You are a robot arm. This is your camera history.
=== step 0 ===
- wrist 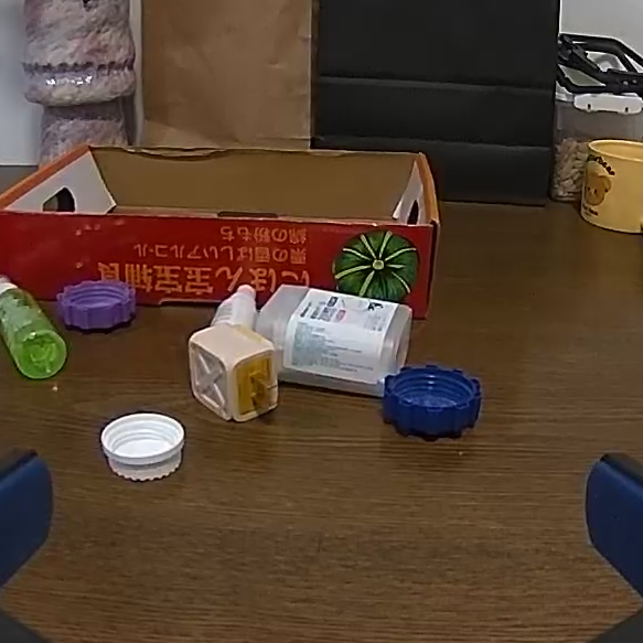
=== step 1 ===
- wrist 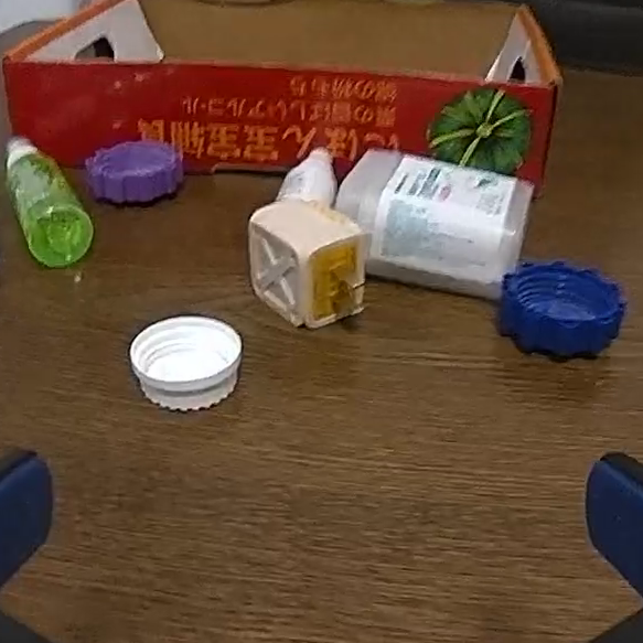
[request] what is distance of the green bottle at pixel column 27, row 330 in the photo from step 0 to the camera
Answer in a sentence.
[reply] It's about 47.3 cm away.
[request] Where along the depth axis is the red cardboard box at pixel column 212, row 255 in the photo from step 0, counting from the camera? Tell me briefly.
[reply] Roughly 56.6 cm from the viewpoint.
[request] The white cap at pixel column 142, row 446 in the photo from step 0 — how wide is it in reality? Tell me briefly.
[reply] Probably around 4.2 cm.
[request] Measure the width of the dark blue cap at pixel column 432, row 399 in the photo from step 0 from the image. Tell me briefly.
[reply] roughly 5.3 cm
